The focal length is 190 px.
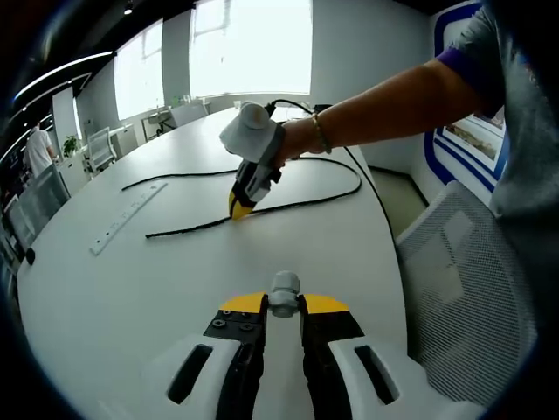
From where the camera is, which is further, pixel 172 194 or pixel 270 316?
pixel 172 194

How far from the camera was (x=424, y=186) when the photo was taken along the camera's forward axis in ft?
5.573

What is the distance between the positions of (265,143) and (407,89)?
20.4 centimetres

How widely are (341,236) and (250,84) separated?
8.185ft

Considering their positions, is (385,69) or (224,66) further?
(224,66)

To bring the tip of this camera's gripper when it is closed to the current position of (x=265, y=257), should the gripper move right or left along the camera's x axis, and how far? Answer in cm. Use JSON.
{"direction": "left", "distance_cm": 3.1}

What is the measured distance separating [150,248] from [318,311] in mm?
323

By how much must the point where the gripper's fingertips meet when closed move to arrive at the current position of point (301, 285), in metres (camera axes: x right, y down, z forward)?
(0.023, 0.044, 0.126)

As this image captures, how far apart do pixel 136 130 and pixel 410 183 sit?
5205mm

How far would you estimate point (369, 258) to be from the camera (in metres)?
0.275

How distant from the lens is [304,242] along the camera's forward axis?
304 mm

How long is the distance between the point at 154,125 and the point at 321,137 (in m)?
3.572

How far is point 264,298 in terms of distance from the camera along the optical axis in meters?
0.106

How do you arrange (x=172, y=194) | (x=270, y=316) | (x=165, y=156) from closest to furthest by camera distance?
1. (x=270, y=316)
2. (x=172, y=194)
3. (x=165, y=156)

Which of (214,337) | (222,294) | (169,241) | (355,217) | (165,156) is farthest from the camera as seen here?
(165,156)

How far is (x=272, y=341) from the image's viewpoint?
0.585 ft

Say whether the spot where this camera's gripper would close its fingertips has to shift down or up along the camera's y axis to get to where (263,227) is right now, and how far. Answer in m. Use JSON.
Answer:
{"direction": "up", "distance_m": 0.031}

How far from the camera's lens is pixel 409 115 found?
0.171 metres

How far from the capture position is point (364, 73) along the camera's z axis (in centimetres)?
151.7

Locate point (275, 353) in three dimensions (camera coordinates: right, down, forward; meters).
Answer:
(-0.008, 0.162, 0.167)

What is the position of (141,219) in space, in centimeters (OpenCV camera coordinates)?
(-32.5, 1.7, 33.4)

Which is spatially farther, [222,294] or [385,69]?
[385,69]

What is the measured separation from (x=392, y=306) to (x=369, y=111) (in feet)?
0.874

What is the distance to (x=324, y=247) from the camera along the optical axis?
0.297m

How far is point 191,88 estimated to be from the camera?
2198mm

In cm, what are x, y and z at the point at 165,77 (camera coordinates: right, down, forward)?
(-207.9, -237.6, 212.9)

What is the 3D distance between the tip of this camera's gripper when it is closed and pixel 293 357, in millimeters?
117
